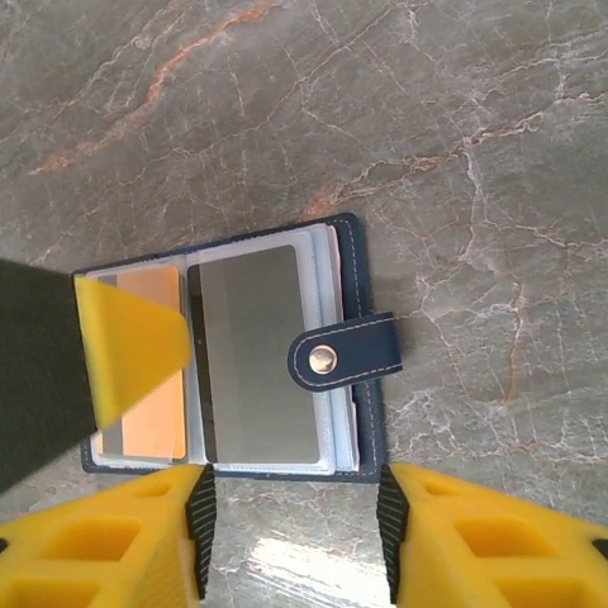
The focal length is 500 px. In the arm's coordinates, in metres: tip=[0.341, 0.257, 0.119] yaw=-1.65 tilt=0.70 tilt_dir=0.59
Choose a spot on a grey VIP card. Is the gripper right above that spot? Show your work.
Grey VIP card: at (246, 297)
Where the gripper would land: (423, 413)
Gap right in the image ≈ -0.070 m
Gap up in the image ≈ 0.046 m
Image right, in the arm's axes = (cos(yaw), sin(yaw)) = (cos(-1.65), sin(-1.65)) = (-0.079, -0.997)
Image up, in the arm's axes = (-sin(yaw), cos(yaw)) = (0.997, -0.079)
Move = gap right * image right + gap up * image up = -0.070 * (-0.079, -0.997) + 0.046 * (0.997, -0.079) = (0.051, 0.066) m
New position = tip + move = (0.341, 0.257) + (0.051, 0.066) = (0.392, 0.323) m
Distance to move = sqrt(0.051^2 + 0.066^2) = 0.083 m
Lined up (within 0.02 m)? 0.083 >= 0.02, so no
